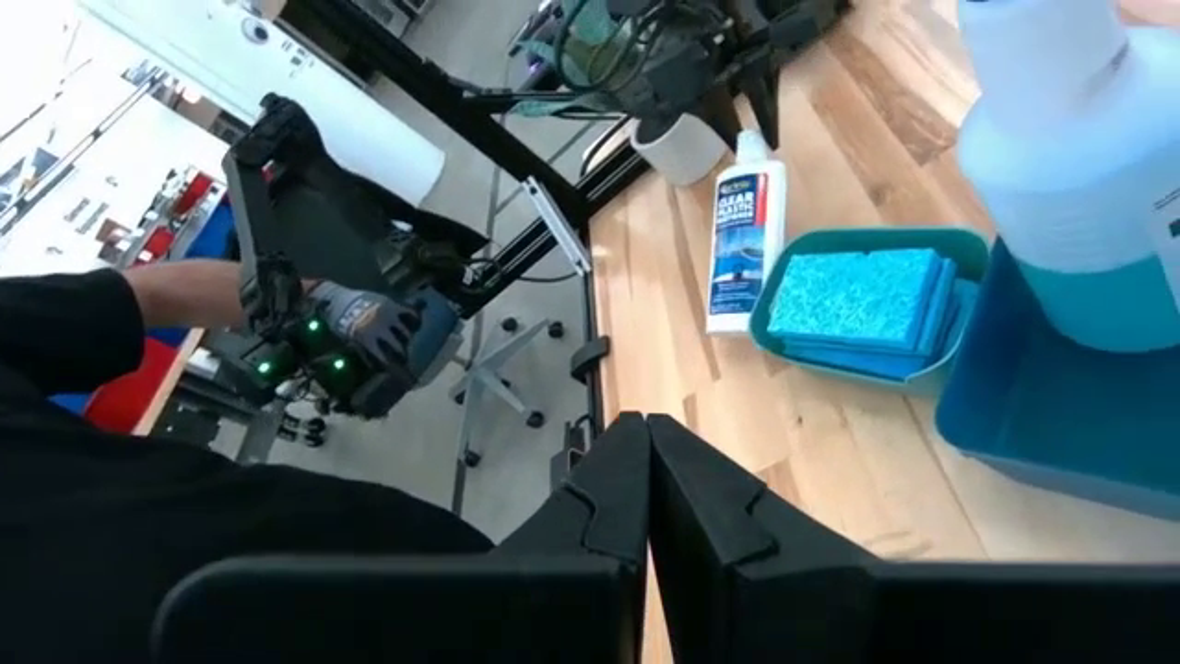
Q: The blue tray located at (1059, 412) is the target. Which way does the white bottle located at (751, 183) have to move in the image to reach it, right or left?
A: Right
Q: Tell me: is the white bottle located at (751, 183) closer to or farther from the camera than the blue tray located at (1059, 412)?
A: Farther
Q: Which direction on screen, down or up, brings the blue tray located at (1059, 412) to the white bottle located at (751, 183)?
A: Up
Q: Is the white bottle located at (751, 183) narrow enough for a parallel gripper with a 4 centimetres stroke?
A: No
